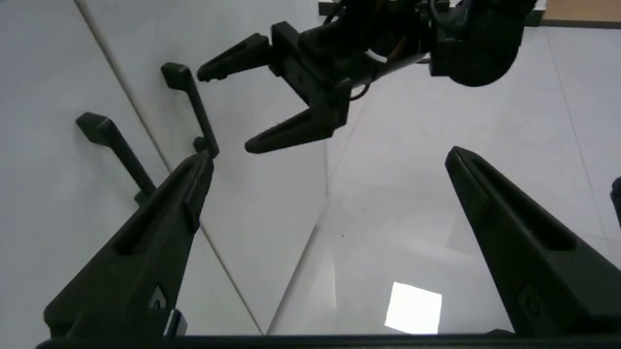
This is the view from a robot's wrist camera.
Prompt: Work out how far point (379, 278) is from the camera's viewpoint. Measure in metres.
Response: I'd say 0.828 m.

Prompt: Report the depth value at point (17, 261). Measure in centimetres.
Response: Estimated at 21.6 cm.

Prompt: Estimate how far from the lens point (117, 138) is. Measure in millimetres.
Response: 240 mm.

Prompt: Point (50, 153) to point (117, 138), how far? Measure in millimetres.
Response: Somewhere around 43 mm.

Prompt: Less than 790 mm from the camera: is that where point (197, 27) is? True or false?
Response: True.

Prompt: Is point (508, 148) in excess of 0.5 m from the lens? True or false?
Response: True.

